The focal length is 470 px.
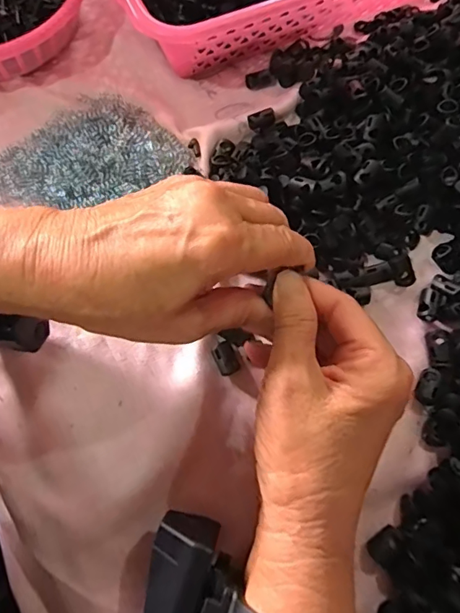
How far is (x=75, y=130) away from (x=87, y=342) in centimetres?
15.7

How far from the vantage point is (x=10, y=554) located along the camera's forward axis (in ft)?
0.998

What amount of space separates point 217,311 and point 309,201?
0.117 meters

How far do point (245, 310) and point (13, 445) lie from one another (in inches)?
6.49

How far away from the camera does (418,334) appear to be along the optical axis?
0.317 m

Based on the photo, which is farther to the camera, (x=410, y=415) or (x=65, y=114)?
(x=65, y=114)

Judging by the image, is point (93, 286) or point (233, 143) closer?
point (93, 286)

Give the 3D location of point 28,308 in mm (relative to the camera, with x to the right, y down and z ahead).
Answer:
(-91, 0, 213)

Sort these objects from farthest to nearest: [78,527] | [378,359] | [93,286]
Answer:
[78,527] > [378,359] > [93,286]

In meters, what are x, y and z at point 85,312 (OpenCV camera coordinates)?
(-0.064, 0.001, 0.212)

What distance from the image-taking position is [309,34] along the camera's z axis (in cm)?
36.4

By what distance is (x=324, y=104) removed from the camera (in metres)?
0.335

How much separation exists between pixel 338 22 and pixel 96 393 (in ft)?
1.134

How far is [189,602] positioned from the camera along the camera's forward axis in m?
0.243

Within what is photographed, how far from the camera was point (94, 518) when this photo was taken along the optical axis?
0.930 ft

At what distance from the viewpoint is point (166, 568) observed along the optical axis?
249mm

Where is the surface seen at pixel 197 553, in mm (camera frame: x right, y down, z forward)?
(-15, 112, 245)

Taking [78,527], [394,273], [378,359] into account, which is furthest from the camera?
[394,273]

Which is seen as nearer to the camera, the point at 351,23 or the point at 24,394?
the point at 24,394

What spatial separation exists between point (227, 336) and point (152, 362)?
50 mm

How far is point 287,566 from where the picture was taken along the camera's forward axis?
0.219 m

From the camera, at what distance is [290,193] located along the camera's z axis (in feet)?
1.023

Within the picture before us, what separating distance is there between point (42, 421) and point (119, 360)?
0.056 m
